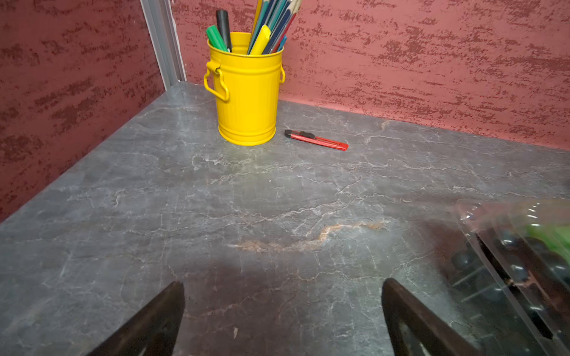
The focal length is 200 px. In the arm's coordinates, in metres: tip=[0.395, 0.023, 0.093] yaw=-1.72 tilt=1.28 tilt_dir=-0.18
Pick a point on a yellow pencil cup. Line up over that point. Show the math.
Yellow pencil cup: at (247, 92)
Where the gripper would land: (270, 332)
Gap right in the picture ≈ -0.044 m
Gap up in the picture ≈ 0.210 m
Picture right, in the arm's axes = (cos(yaw), sin(yaw)) = (cos(-1.72), sin(-1.72)) = (-0.149, -0.989)
Picture up, in the arm's axes = (-sin(yaw), cos(yaw)) = (0.989, -0.149)
Move = gap right · picture right + gap up · picture up = -0.044 · (-0.149, -0.989) + 0.210 · (0.989, -0.149) = (0.214, 0.012) m
New position = tip + move = (0.395, 0.023) + (0.214, 0.012) = (0.609, 0.035) m
Length of the move = √(0.214² + 0.012²) = 0.214 m
Lined up before the move (within 0.02 m)? 0.214 ≥ 0.02, so no
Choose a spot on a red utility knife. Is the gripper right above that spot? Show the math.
Red utility knife: at (316, 140)
Where the gripper would land: (270, 332)
Gap right in the picture ≈ 0.062 m
Gap up in the picture ≈ 0.233 m
Picture right, in the arm's axes = (cos(yaw), sin(yaw)) = (cos(-1.72), sin(-1.72)) = (-0.149, -0.989)
Picture up, in the arm's axes = (-sin(yaw), cos(yaw)) = (0.989, -0.149)
Move = gap right · picture right + gap up · picture up = 0.062 · (-0.149, -0.989) + 0.233 · (0.989, -0.149) = (0.221, -0.096) m
New position = tip + move = (0.395, 0.023) + (0.221, -0.096) = (0.616, -0.073) m
Length of the move = √(0.221² + (-0.096)²) = 0.241 m
Lined up (within 0.02 m)? 0.241 ≥ 0.02, so no
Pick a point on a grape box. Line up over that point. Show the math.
Grape box: at (517, 262)
Where the gripper would land: (270, 332)
Gap right in the picture ≈ 0.165 m
Gap up in the picture ≈ 0.028 m
Picture right, in the arm's axes = (cos(yaw), sin(yaw)) = (cos(-1.72), sin(-1.72)) = (-0.149, -0.989)
Picture up, in the arm's axes = (-sin(yaw), cos(yaw)) = (0.989, -0.149)
Move = gap right · picture right + gap up · picture up = 0.165 · (-0.149, -0.989) + 0.028 · (0.989, -0.149) = (0.003, -0.167) m
New position = tip + move = (0.395, 0.023) + (0.003, -0.167) = (0.398, -0.144) m
Length of the move = √(0.003² + (-0.167)²) = 0.167 m
Lined up before the move (within 0.02 m)? 0.167 ≥ 0.02, so no
